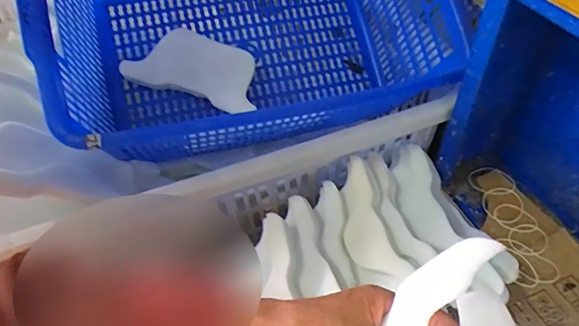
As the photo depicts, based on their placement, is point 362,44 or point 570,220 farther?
point 362,44

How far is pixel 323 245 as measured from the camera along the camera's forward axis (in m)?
0.549

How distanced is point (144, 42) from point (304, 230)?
1.594 ft

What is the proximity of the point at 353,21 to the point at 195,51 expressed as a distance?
0.318 metres

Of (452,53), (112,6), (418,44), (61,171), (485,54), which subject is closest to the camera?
(485,54)

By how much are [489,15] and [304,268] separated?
13.75 inches

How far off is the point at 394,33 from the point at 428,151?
22.5cm

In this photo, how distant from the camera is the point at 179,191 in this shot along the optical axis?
1.737ft

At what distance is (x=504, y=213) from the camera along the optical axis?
1.994 feet

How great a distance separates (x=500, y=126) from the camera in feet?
2.072

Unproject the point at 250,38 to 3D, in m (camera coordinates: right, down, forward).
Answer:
(-0.076, -0.240, 0.821)

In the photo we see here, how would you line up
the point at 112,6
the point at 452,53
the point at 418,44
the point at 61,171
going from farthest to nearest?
1. the point at 112,6
2. the point at 418,44
3. the point at 452,53
4. the point at 61,171

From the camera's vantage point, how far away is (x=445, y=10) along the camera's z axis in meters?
0.630

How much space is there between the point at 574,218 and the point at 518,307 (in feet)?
0.521

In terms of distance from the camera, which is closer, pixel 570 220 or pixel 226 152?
pixel 570 220

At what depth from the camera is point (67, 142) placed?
19.09 inches

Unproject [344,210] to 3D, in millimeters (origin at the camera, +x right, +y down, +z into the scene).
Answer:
(72, 62, 558)

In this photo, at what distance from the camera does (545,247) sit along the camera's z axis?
1.860 feet

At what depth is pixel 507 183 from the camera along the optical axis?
0.641m

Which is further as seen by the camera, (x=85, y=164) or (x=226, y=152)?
(x=226, y=152)

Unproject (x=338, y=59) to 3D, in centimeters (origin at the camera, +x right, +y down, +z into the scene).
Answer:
(9.7, -20.1, 83.0)

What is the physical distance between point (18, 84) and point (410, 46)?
0.631 metres

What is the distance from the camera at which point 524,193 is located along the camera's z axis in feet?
2.068
